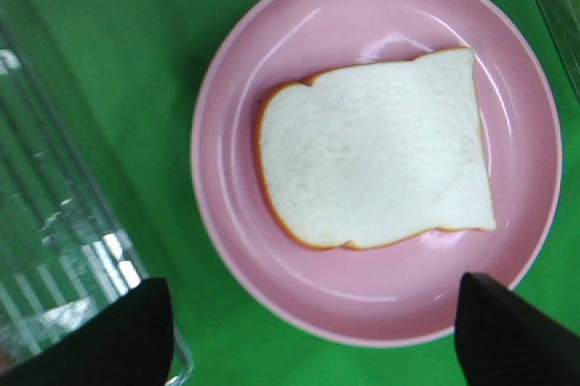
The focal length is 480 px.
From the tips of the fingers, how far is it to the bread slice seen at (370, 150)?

15.3 cm

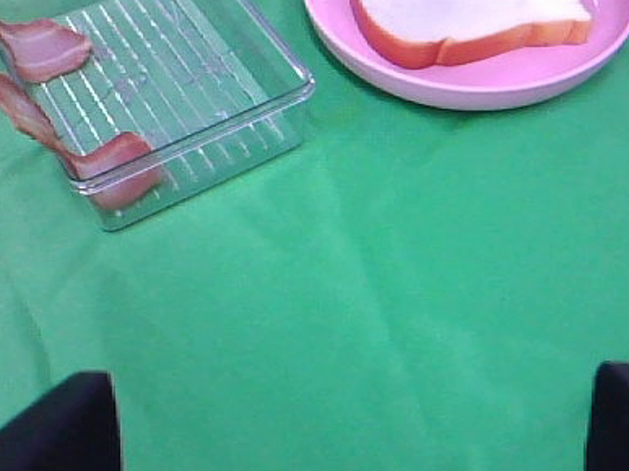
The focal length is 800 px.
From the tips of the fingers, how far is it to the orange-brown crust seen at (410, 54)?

37.7 cm

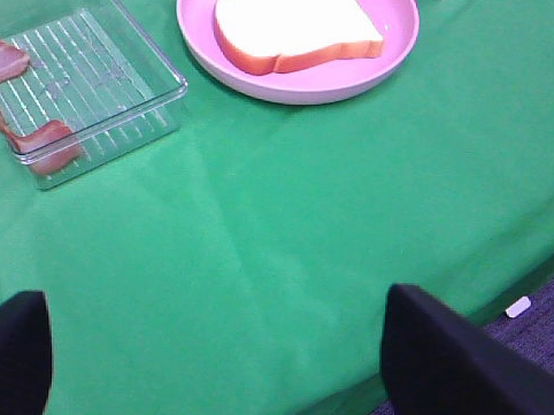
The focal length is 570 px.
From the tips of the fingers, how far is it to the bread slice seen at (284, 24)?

40.8 cm

